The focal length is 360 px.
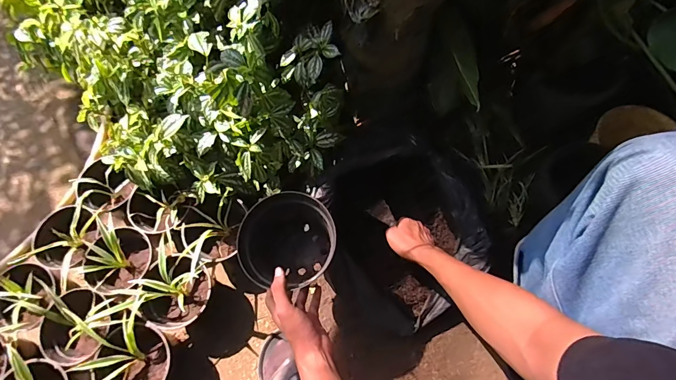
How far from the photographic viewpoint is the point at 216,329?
29.38 inches

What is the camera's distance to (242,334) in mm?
740

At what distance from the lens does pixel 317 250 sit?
2.093 feet

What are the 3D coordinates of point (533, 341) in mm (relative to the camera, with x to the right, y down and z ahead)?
(201, 156, 375)

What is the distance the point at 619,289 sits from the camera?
0.326m

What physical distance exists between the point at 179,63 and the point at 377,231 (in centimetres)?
49.0

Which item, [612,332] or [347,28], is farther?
[347,28]

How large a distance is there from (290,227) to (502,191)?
18.90 inches

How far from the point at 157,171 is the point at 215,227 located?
152mm

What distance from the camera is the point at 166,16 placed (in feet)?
2.056

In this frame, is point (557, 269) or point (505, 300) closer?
point (557, 269)

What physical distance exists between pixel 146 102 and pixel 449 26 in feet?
1.956

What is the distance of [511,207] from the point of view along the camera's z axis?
79.6cm

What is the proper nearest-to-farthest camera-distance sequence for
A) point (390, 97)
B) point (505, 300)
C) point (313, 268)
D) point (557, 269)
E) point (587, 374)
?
point (587, 374), point (557, 269), point (505, 300), point (313, 268), point (390, 97)

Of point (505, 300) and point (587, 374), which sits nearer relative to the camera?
point (587, 374)

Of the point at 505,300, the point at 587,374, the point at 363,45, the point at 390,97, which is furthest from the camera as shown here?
the point at 390,97

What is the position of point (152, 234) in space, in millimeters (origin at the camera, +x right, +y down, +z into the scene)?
(-367, 88, 723)

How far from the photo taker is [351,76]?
0.789 metres

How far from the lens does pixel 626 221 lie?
1.036 ft

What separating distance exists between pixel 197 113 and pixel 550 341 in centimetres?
62.3

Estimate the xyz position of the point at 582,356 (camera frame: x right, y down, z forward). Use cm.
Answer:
(21.7, 14.8, 32.4)

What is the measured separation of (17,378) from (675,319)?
897 millimetres

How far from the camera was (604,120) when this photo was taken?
2.304ft
